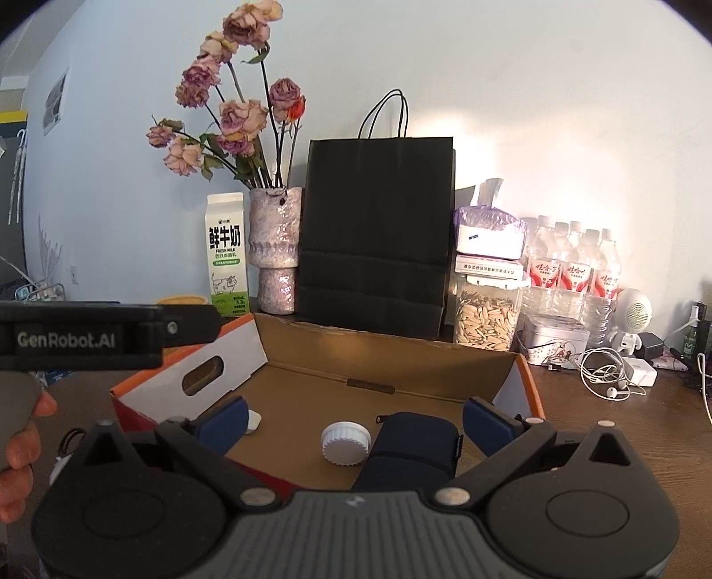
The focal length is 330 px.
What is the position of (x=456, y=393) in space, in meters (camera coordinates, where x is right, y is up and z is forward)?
(0.113, -0.081, 0.359)

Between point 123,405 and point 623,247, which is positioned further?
point 623,247

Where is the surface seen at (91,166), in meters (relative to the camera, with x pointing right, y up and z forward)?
(-1.065, 0.624, 0.897)

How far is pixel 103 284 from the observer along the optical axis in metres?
1.042

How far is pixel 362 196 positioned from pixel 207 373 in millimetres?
356

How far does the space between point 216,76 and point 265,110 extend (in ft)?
0.365

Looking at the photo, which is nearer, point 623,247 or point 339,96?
point 623,247

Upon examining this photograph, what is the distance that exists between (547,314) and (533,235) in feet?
0.458

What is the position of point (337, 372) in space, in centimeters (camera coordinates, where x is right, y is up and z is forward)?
(-2.4, -6.1, 39.9)

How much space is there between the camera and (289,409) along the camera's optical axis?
34.0cm

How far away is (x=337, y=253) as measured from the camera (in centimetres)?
54.8

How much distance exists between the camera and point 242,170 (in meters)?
0.548

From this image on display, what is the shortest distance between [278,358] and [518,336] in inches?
14.63

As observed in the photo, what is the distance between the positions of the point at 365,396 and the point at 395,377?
0.041 metres

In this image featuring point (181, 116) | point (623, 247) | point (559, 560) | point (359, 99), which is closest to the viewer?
point (559, 560)

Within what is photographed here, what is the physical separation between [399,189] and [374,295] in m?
0.178

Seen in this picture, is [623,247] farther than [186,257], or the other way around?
[186,257]

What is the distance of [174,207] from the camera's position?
0.791 m

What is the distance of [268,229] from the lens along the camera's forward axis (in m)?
0.562

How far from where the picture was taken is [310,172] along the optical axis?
523 millimetres

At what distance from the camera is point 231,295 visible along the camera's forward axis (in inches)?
23.16

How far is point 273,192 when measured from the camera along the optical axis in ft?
1.758

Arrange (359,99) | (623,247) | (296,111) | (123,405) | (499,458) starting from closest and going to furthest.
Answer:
1. (499,458)
2. (123,405)
3. (296,111)
4. (623,247)
5. (359,99)
